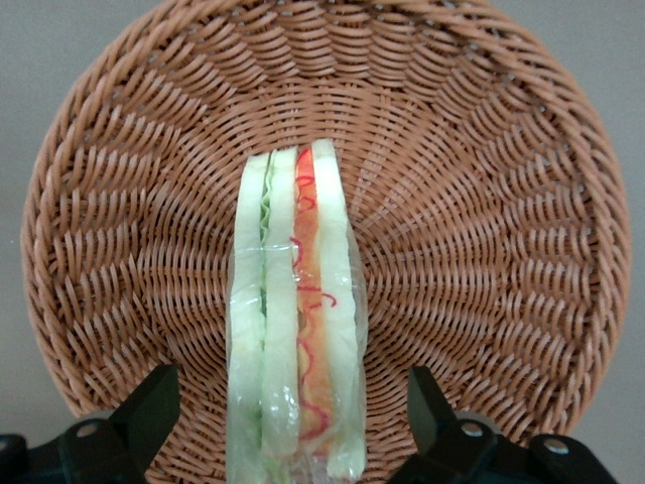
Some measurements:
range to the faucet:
no faucet visible
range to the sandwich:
14 cm
